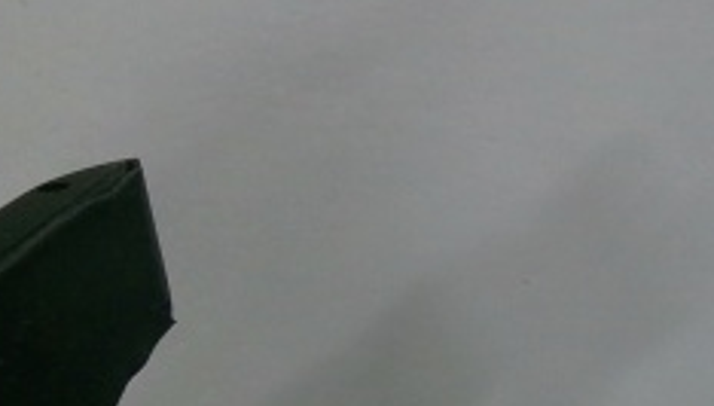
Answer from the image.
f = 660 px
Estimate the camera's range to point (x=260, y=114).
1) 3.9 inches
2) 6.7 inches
2
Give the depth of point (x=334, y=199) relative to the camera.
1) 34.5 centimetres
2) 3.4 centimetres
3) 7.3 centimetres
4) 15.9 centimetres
4
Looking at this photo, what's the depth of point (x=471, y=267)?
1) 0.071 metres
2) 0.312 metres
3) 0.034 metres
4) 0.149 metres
4
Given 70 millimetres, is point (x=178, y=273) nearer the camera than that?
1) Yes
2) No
2
